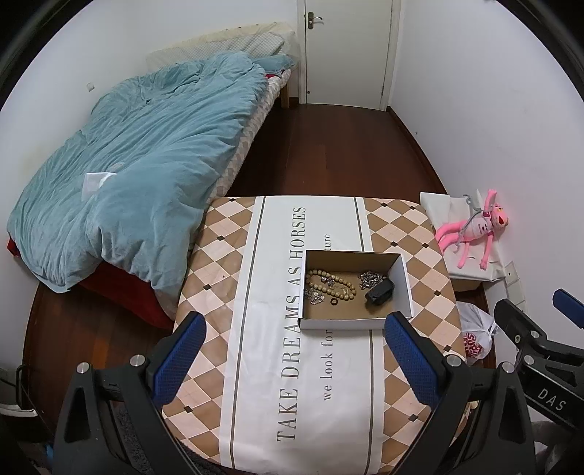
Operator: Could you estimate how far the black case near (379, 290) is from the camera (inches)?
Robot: 13.7in
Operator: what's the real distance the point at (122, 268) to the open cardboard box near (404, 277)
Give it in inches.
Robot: 21.0in
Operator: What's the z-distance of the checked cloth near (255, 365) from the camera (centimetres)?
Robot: 33.4cm
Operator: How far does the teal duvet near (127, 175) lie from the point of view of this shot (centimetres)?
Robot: 36.4cm
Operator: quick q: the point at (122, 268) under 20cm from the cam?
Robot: no
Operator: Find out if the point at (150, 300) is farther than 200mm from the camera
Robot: yes
